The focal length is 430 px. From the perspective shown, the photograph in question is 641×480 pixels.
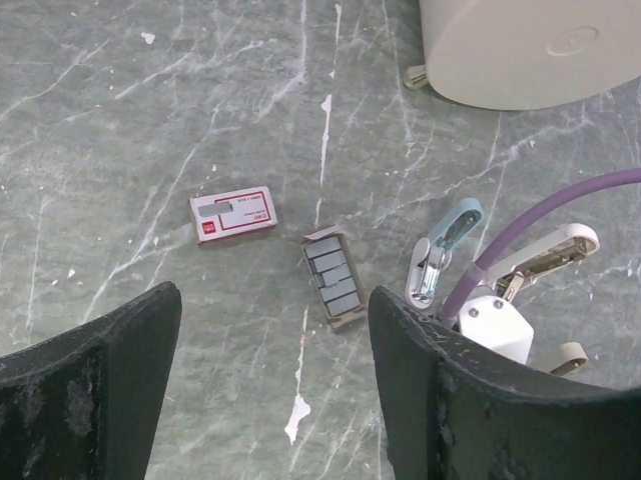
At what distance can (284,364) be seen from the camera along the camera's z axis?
363 millimetres

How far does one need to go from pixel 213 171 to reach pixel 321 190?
0.333 feet

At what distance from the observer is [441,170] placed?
1.548 feet

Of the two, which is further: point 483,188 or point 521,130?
point 521,130

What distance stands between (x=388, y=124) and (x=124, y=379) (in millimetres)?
411

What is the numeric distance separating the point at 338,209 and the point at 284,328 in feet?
0.405

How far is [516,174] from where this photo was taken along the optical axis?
1.674 feet

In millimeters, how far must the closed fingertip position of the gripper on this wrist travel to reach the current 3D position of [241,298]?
222

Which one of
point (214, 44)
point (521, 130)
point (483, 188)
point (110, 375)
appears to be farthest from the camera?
point (521, 130)

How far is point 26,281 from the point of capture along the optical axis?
0.999ft

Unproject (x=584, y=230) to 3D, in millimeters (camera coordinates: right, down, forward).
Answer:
(216, -8, 367)

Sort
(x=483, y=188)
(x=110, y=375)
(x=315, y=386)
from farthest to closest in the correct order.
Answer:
(x=483, y=188), (x=315, y=386), (x=110, y=375)

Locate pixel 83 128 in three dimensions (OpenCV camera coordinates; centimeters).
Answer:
(-19.6, -9.3, 34.4)

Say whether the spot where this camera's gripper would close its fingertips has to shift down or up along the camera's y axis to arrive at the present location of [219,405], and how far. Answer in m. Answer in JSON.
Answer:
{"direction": "down", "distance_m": 0.113}

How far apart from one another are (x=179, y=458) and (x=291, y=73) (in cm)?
35.9

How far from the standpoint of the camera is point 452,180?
0.474 m

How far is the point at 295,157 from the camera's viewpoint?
41.1cm

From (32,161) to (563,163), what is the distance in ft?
1.861

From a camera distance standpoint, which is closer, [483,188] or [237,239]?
[237,239]

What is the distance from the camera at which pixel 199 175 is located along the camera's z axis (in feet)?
1.221

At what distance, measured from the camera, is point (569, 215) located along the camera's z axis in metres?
0.527

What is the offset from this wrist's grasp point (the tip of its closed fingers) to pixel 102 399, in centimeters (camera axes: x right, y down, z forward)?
(-2.8, 1.4, -6.4)

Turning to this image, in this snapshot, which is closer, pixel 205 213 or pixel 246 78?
pixel 205 213

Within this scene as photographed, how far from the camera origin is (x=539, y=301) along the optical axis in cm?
48.1

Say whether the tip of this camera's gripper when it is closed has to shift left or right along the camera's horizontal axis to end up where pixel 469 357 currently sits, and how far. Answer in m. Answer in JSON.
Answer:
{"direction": "right", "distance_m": 0.046}

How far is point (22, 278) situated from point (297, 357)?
8.80 inches

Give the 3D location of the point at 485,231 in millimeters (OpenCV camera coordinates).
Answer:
(176, -9, 475)
